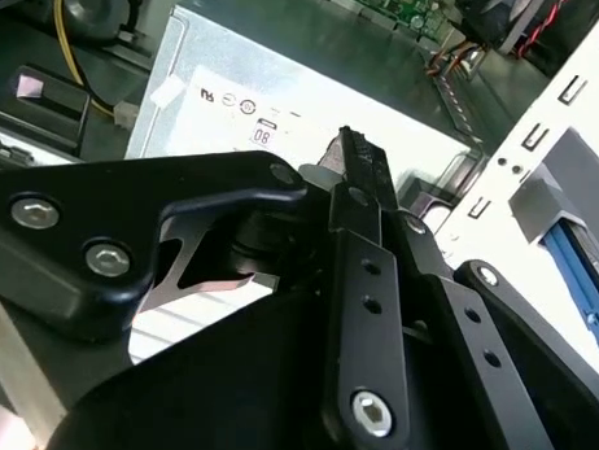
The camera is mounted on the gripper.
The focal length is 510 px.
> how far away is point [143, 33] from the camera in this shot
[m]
0.345 metres
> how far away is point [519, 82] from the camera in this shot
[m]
0.238 metres
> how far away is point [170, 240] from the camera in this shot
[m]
0.098 metres
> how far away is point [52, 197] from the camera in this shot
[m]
0.081 metres
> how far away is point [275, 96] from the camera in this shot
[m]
0.207 metres
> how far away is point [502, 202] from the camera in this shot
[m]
0.213 metres
